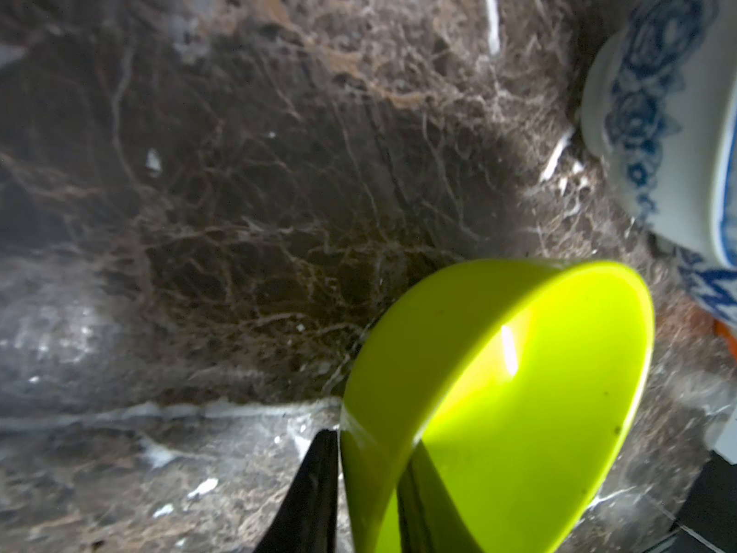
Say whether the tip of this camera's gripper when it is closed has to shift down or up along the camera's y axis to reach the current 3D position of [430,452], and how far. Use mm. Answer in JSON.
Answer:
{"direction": "down", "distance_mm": 22}

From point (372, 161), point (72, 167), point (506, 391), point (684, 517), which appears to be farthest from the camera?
point (684, 517)

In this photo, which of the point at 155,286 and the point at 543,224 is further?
the point at 543,224

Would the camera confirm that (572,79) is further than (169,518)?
Yes

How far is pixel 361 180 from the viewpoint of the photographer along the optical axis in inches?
3.72

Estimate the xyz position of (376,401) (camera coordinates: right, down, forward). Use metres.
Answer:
(0.002, 0.027, 0.073)

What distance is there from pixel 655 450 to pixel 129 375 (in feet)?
1.63

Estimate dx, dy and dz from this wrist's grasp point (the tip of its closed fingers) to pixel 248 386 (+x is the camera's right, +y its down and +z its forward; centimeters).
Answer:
(-3.7, -1.6, 0.1)

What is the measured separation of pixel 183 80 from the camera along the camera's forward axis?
0.07 m

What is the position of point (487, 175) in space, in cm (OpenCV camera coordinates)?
(4.5, -3.6, 11.8)

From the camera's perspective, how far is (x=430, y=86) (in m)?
0.10

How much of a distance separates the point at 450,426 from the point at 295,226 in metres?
0.10

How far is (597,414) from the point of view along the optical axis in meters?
0.12

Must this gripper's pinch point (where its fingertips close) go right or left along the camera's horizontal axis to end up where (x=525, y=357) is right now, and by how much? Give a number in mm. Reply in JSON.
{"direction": "right", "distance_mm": 69}

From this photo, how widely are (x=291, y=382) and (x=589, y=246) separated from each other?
0.539ft

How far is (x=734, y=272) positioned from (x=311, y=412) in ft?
0.67

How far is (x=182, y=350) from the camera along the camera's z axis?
0.09 metres

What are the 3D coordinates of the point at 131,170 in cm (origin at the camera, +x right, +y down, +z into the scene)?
(-5.3, -2.2, 6.8)

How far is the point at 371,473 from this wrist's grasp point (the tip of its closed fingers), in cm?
3.1

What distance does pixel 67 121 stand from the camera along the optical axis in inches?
2.41

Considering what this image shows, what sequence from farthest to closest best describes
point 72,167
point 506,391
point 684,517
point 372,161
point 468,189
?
1. point 684,517
2. point 506,391
3. point 468,189
4. point 372,161
5. point 72,167

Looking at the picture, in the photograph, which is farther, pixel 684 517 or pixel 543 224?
pixel 684 517

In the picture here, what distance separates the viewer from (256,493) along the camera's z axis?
0.366ft

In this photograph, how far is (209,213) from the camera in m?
0.08

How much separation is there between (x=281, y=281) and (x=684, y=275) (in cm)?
22.6

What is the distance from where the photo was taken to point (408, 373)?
69 mm

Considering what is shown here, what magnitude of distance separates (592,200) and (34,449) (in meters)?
0.22
